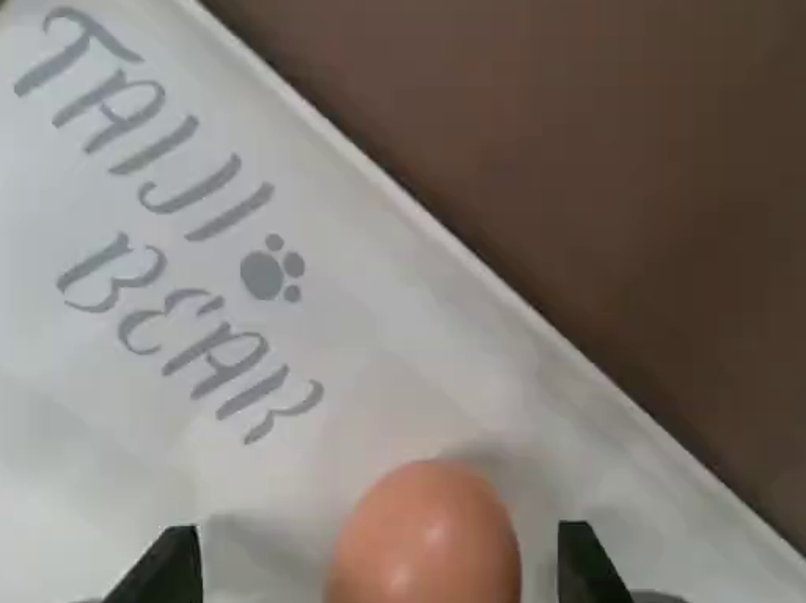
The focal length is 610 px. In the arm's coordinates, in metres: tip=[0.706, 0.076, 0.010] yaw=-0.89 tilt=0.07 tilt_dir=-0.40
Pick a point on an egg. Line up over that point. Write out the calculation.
Egg: at (423, 564)
Going straight down, the gripper lands at: (385, 528)
Offset right in the image ~ 0.008 m
Offset up in the image ~ 0.007 m, after correcting for the viewing angle (in raw pixels, the point is below the landing spot)
Image right, in the arm's axes = (cos(yaw), sin(yaw)) = (cos(-0.89), sin(-0.89)) = (0.629, -0.777)
Image up, in the arm's axes = (-sin(yaw), cos(yaw)) = (0.777, 0.629)
Move = offset right * image right + offset up * image up = 0.008 * (0.629, -0.777) + 0.007 * (0.777, 0.629) = (0.010, -0.002) m
Target = tip + move = (0.706, 0.076) + (0.010, -0.002) = (0.716, 0.074) m
Length of the move = sqrt(0.010**2 + (-0.002)**2) = 0.010 m
Lined up before the move (within 0.02 m)? 0.010 < 0.02, so yes
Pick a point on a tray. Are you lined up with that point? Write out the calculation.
Tray: at (151, 405)
Going straight down, the gripper lands at: (385, 528)
Offset right in the image ~ -0.057 m
Offset up in the image ~ 0.033 m
Image right, in the arm's axes = (cos(yaw), sin(yaw)) = (cos(-0.89), sin(-0.89)) = (0.629, -0.777)
Image up, in the arm's axes = (-sin(yaw), cos(yaw)) = (0.777, 0.629)
Move = offset right * image right + offset up * image up = -0.057 * (0.629, -0.777) + 0.033 * (0.777, 0.629) = (-0.010, 0.065) m
Target = tip + move = (0.706, 0.076) + (-0.010, 0.065) = (0.696, 0.141) m
Length of the move = sqrt((-0.010)**2 + 0.065**2) = 0.066 m
Lined up (within 0.02 m)? 0.066 >= 0.02, so no
